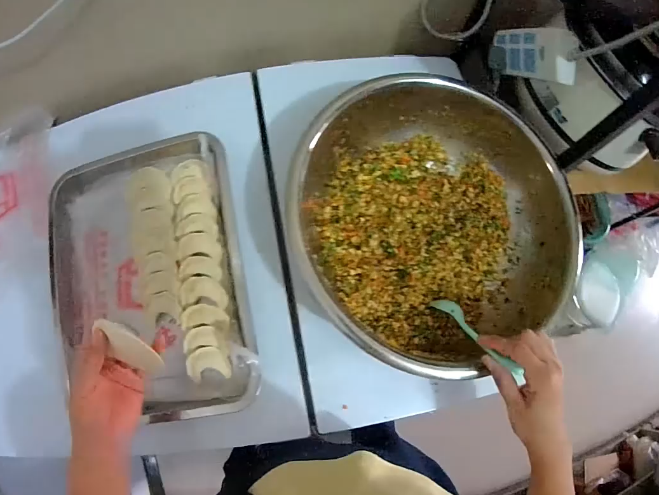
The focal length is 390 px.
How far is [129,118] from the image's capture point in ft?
1.720

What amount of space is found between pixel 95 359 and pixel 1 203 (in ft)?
1.310

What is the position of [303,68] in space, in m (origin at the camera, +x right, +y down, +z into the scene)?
(-0.034, -0.274, 0.552)

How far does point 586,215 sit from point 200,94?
101.8cm

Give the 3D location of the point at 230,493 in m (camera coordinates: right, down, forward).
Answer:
(-0.112, 0.282, 0.376)

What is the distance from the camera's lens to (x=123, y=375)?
0.999ft

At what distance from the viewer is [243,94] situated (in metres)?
0.549

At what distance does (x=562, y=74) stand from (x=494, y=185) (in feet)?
0.620

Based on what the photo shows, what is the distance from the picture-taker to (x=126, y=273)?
46.7 cm

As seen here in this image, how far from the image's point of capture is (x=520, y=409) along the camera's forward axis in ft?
1.018

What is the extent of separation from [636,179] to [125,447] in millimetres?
968

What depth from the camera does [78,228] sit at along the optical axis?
1.531 ft

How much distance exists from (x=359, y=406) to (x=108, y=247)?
0.394 meters

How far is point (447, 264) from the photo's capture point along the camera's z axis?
1.538 feet

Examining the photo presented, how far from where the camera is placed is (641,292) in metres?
1.462

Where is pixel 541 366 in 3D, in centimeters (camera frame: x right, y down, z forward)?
(19.7, 10.1, 30.8)

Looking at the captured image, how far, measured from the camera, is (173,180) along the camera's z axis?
0.489m
